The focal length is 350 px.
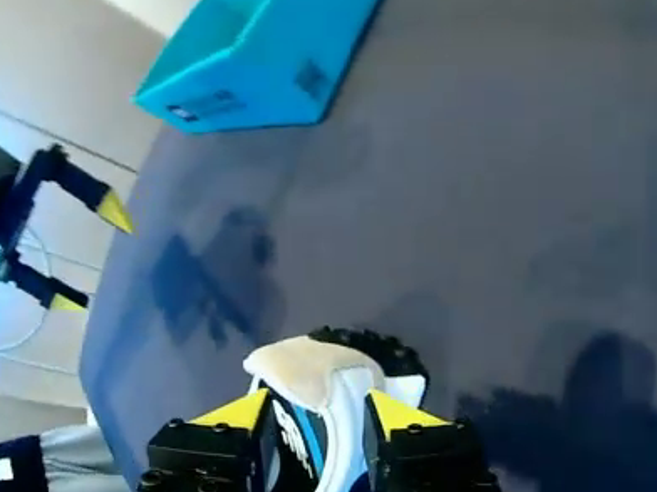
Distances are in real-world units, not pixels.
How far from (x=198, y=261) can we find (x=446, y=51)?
409 mm

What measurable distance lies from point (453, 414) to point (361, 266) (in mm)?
145

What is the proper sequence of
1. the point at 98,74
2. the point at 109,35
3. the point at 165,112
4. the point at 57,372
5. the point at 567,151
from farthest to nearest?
the point at 57,372
the point at 98,74
the point at 109,35
the point at 165,112
the point at 567,151

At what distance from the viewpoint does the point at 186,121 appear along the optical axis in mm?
550

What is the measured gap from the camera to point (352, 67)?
399mm

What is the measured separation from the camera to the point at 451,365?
0.231m

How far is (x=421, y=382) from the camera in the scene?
23.0 centimetres

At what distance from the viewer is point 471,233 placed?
252mm

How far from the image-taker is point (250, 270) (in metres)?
0.390

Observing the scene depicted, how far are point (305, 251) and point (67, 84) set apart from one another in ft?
5.348

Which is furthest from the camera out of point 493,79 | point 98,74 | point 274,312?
point 98,74

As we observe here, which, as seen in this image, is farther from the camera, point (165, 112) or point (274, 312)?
point (165, 112)

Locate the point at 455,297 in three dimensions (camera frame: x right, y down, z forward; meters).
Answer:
(0.093, 0.037, 0.246)

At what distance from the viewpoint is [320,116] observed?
15.58 inches

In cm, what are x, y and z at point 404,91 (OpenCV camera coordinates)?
(8.0, -16.2, 33.7)

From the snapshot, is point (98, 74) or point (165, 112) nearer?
point (165, 112)

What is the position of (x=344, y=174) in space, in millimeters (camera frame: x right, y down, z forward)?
(16, -72, 349)

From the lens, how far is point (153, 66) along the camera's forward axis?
54.4cm

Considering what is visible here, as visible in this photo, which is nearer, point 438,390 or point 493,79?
point 438,390

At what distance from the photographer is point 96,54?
3.781 ft

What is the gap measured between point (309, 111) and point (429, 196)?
0.612ft

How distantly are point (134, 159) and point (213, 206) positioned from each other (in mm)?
1490

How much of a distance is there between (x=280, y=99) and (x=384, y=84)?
0.380 ft
